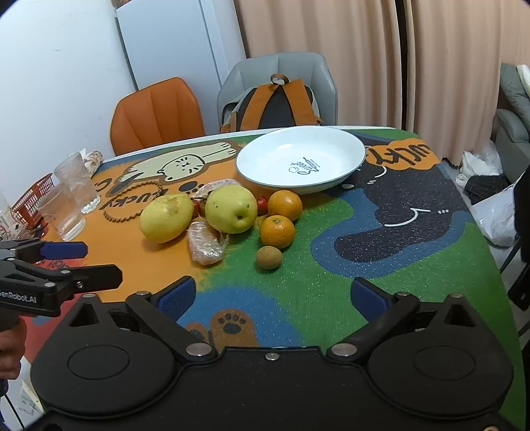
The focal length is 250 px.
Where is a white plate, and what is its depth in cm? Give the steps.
Position in the image: (262, 166)
Edge pixels: (235, 163), (364, 157)
Apparent size = sqrt((364 - 235)^2 + (163 - 157)^2) = 129 px
Actual size ≈ 20.0 cm
Distance = focal length * actual size / apparent size = 250 * 20.0 / 129 = 38.8 cm
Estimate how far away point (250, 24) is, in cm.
117.6
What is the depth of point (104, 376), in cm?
3.8
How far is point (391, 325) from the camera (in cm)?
6.6
